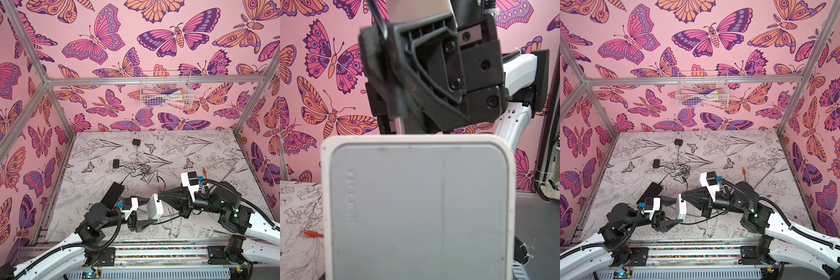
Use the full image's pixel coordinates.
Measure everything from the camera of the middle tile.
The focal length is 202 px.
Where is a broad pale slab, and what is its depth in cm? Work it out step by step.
Position in the image: (419, 236)
Opposite edges: (325, 240), (513, 240)
Size in the image = 513 - 325 = 188 px
True size: about 7.2 cm
Distance = focal length * true size / size in the image = 202 * 7.2 / 188 = 7.7 cm
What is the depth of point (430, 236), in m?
0.077
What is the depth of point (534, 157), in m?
0.701
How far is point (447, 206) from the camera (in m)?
0.076
